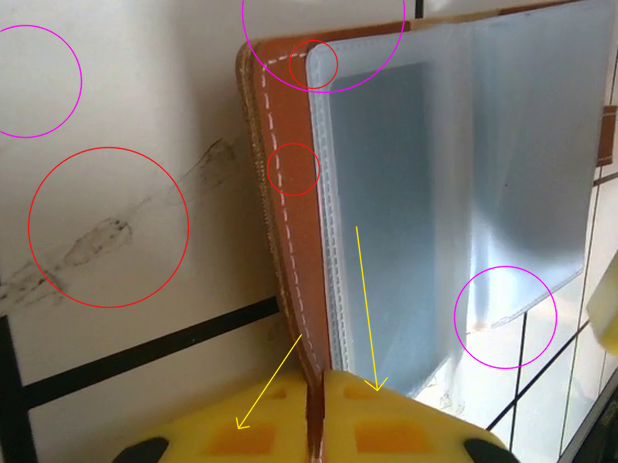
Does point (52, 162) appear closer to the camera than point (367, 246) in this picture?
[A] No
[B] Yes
B
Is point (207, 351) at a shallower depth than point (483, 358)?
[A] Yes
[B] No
A
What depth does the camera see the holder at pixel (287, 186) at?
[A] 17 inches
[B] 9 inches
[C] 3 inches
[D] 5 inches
C
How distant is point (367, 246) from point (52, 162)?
2 inches
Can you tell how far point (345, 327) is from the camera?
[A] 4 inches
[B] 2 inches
A
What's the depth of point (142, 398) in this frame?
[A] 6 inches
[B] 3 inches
B
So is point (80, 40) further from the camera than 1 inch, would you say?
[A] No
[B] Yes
B
